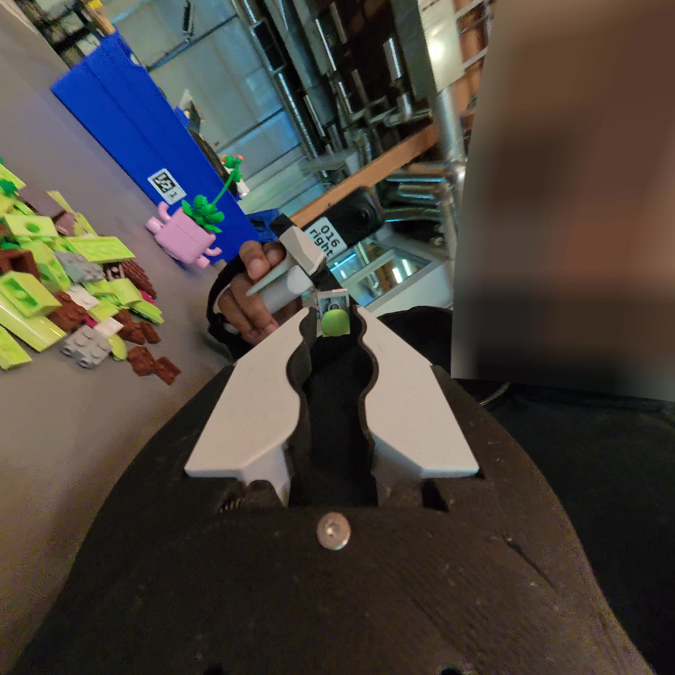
Along the camera's viewing axis, the blue bin at pixel (139, 135) is 37.0 cm out.
Straight-line distance, the grey table at pixel (72, 419) to the blue bin at pixel (139, 135): 42.1 cm.
The distance from the camera to pixel (0, 432) is 9.0 cm.
The vector from pixel (105, 126) to the green plant at pixel (203, 212) has a length of 18.5 cm.
Of pixel (105, 126) and the grey table at pixel (72, 419), the one farther from the camera is pixel (105, 126).
Looking at pixel (155, 366) and the green plant at pixel (203, 212), the camera sits closer to pixel (155, 366).
